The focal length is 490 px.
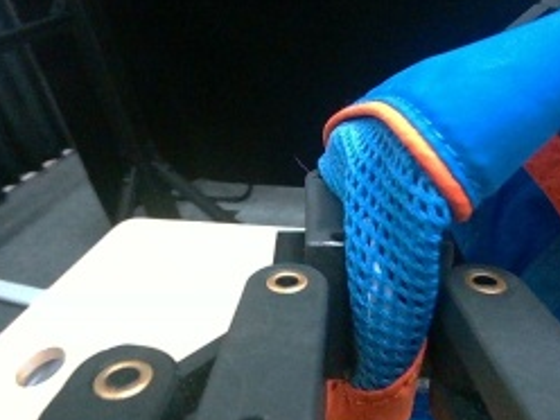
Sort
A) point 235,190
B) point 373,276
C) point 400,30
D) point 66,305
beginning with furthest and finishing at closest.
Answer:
point 235,190
point 400,30
point 66,305
point 373,276

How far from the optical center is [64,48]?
4.614ft

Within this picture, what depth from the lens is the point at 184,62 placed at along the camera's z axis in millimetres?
1692

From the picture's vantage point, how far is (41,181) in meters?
2.436

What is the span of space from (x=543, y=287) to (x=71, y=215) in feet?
6.995

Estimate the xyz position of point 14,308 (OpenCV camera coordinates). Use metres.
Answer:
(-0.836, 0.309, 1.616)

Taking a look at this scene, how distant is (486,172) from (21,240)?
216.6cm

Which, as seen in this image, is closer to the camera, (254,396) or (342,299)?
(254,396)

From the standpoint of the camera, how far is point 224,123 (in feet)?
5.816

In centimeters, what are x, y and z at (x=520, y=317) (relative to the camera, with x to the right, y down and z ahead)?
(3.3, 1.5, 6.6)

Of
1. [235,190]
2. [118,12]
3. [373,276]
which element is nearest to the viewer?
[373,276]

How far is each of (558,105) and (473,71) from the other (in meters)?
0.013

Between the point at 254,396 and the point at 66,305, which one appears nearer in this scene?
the point at 254,396

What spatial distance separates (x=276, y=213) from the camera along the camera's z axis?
1.759 metres

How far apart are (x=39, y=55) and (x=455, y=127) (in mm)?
1559

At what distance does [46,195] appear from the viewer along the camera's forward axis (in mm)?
2289

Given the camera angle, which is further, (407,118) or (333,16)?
(333,16)

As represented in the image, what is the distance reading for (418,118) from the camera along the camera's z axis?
0.233 ft

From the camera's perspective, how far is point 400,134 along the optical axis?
7.0cm

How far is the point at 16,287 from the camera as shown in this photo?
1.646 metres

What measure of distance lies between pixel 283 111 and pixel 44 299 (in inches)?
46.92

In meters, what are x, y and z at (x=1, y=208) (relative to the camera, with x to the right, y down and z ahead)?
(-1.237, -0.008, 2.261)

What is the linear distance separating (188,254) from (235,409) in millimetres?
570
